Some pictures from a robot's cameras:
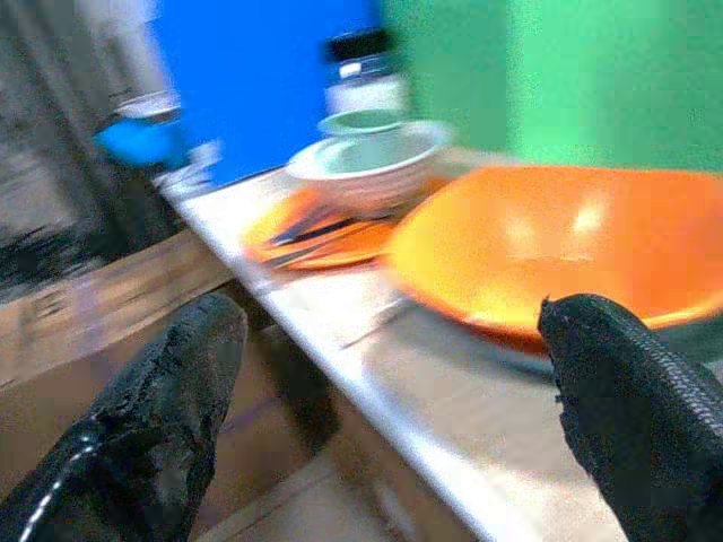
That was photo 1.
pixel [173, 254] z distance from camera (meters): 0.87
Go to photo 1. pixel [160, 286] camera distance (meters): 0.80
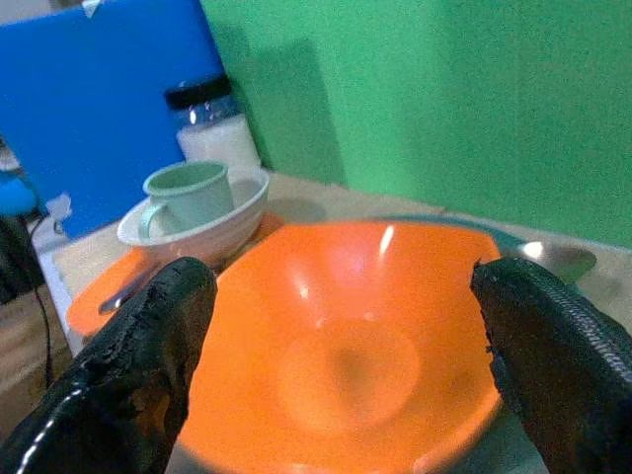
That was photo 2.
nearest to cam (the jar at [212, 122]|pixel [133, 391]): pixel [133, 391]
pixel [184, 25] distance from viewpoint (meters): 0.55
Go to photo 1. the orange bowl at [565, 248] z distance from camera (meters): 0.30
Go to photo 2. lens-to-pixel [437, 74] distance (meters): 0.30
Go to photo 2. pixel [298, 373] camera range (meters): 0.24
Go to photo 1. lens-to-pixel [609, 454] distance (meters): 0.08
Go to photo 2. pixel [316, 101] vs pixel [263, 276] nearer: pixel [263, 276]
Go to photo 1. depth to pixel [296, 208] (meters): 0.48
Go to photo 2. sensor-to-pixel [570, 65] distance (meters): 0.23
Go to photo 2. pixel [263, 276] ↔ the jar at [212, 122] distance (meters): 0.32
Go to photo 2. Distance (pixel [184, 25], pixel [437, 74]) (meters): 0.40
